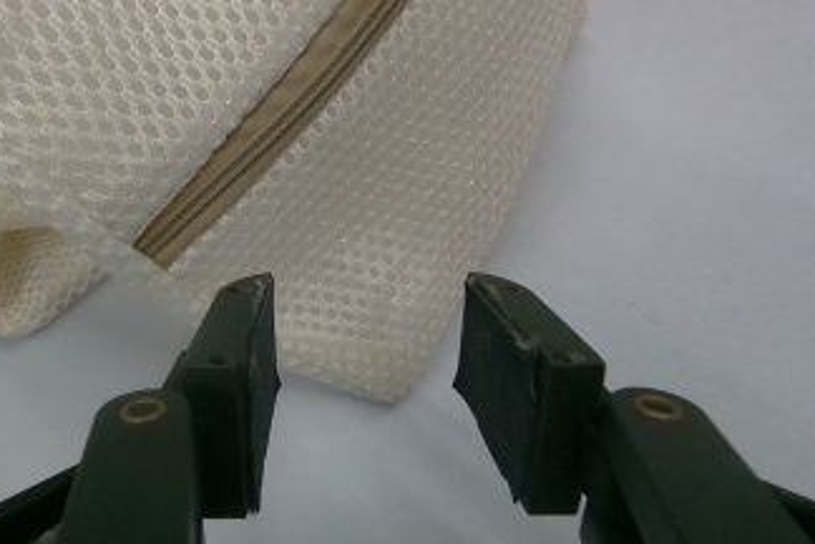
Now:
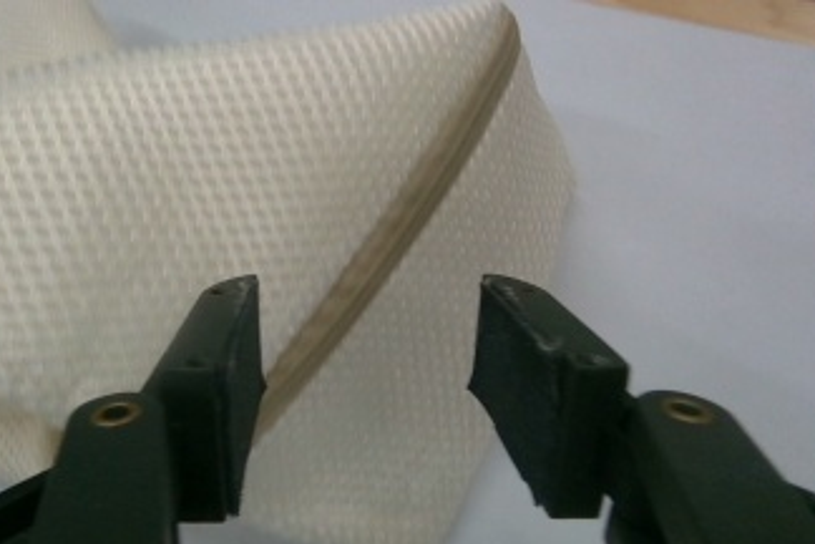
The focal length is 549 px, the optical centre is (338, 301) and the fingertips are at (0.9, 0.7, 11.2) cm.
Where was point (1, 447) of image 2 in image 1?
out of view
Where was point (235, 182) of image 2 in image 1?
out of view
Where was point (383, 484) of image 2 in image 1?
[359, 296]
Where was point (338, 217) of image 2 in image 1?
out of view
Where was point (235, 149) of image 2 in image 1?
out of view
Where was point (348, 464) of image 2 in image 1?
[321, 269]
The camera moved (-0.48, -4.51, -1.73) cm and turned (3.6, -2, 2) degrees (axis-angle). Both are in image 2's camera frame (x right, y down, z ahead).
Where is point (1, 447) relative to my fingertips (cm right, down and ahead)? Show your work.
Same point in image 1: out of view, so can't triangulate
Depth ≈ 19.6 cm
Right of the camera ≈ -12.2 cm
Down from the camera ≈ 5.2 cm
From the fingertips = (right, down, depth) - fingertips = (-12.2, 5.2, 19.6) - (0.9, 0.7, 11.2) = (-13.1, 4.5, 8.4) cm
Between the fingers? no
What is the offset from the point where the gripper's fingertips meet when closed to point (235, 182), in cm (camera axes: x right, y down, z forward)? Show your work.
Same point in image 1: out of view, so can't triangulate
Depth ≈ 15.4 cm
Right of the camera = (x - centre x) * depth / focal length = (235 - 338) * 15.4 / 549 = -2.9 cm
Down from the camera = (y - centre y) * depth / focal length = (182 - 301) * 15.4 / 549 = -3.3 cm
From the fingertips = (right, down, depth) - fingertips = (-2.9, -3.3, 15.4) - (0.9, 0.7, 11.2) = (-3.8, -4.0, 4.2) cm
Between the fingers? no
